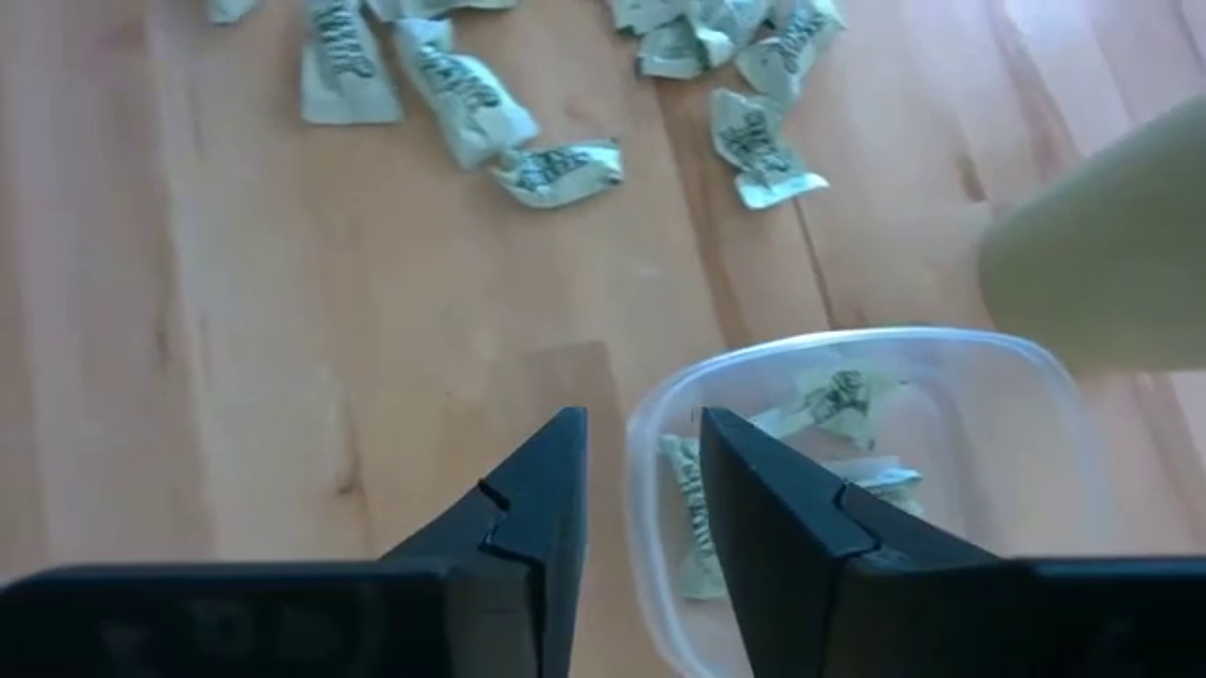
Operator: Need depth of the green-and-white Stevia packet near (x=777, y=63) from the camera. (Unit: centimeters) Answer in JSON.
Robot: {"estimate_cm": 24.1}
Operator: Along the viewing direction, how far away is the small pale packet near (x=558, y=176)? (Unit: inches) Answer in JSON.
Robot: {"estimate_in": 8.6}
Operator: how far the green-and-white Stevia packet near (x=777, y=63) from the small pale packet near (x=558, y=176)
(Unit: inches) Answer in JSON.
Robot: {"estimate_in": 4.0}
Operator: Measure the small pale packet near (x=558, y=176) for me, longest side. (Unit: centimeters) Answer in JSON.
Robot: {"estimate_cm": 4.4}
